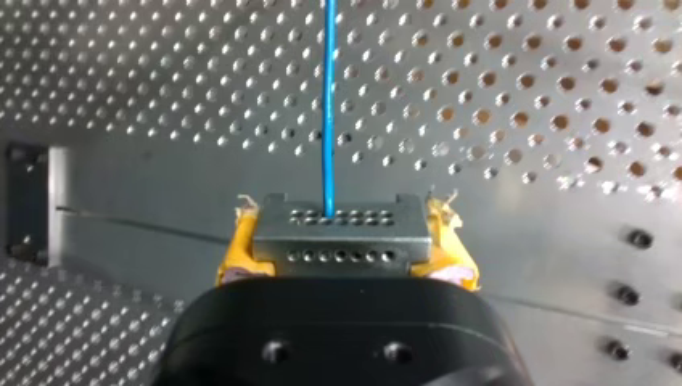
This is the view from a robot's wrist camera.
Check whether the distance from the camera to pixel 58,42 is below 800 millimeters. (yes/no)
Yes
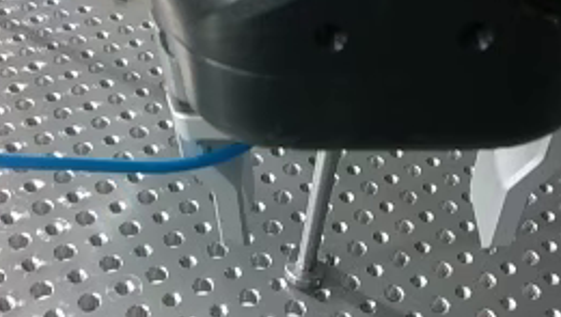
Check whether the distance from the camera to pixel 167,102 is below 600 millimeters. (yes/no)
Yes
